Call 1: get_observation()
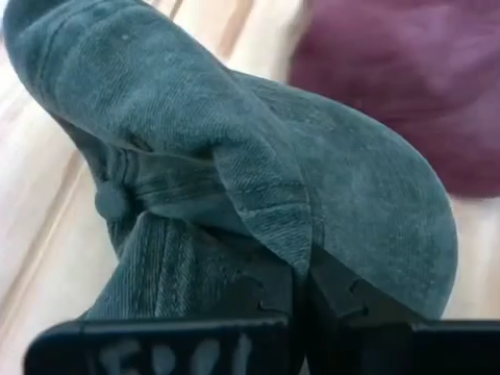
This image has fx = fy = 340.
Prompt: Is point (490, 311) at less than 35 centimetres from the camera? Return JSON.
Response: {"estimate": true}

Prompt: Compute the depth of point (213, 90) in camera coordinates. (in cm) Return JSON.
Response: {"estimate_cm": 9.4}

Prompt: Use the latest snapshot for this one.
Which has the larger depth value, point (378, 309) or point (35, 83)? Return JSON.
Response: {"estimate": "point (35, 83)"}

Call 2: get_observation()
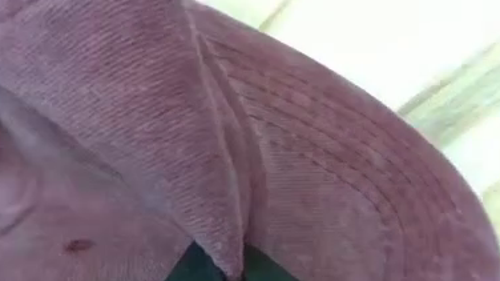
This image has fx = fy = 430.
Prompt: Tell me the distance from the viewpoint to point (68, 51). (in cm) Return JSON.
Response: {"estimate_cm": 9.7}

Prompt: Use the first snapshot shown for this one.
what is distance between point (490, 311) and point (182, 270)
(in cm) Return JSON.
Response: {"estimate_cm": 22.5}

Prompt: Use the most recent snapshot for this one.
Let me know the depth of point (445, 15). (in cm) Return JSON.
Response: {"estimate_cm": 17.0}

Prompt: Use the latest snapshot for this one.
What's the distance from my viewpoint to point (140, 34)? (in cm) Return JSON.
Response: {"estimate_cm": 9.7}

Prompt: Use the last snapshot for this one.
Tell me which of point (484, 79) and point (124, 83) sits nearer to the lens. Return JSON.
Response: {"estimate": "point (124, 83)"}

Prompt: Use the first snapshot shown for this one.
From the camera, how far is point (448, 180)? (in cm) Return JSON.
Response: {"estimate_cm": 22.3}

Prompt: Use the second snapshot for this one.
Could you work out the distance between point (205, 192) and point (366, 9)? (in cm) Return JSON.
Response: {"estimate_cm": 11.1}

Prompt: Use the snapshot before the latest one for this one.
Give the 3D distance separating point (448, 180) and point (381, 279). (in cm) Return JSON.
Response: {"estimate_cm": 14.8}

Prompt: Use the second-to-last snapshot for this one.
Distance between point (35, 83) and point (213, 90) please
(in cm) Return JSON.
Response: {"estimate_cm": 5.6}

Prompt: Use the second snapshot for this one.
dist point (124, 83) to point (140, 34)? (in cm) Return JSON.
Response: {"estimate_cm": 1.2}

